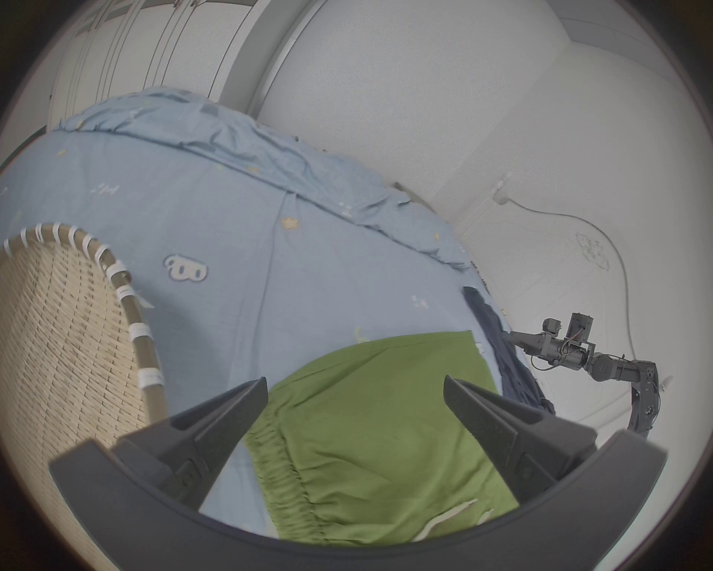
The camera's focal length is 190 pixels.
Prompt: What depth would a depth sensor at the camera report for the spot at (337, 322)?
Response: 24.4 cm

Prompt: How far is the spot at (373, 264) located from the spot at (337, 322)?
Response: 17.8 cm

Prompt: Distance, the spot at (325, 254) to the spot at (428, 186)?
Response: 157.8 cm

Prompt: closest to cam between the spot at (428, 186) and the spot at (238, 338)?
Response: the spot at (238, 338)

Prompt: Estimate the extra distance from the camera to the spot at (373, 264) compared with the spot at (325, 254).
Response: 6.8 cm

